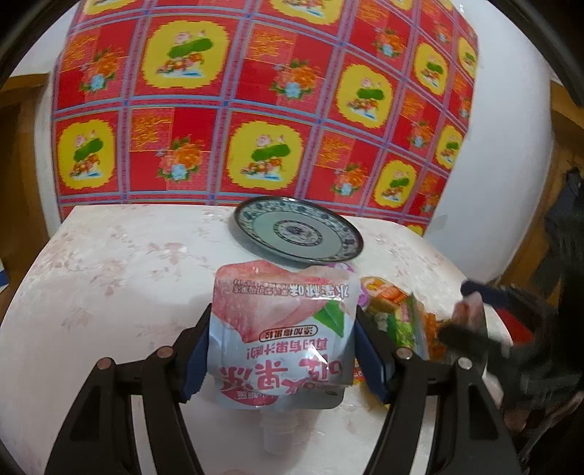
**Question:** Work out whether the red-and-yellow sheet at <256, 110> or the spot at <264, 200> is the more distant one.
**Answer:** spot at <264, 200>

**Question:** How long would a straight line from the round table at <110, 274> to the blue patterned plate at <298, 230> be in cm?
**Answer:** 23.7

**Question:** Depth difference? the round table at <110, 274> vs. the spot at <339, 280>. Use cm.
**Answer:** 6.0

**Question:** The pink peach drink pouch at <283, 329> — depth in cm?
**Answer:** 9.5

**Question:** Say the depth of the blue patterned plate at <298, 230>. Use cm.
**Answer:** 30.5

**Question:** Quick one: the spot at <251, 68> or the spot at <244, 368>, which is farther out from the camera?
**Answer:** spot at <251, 68>

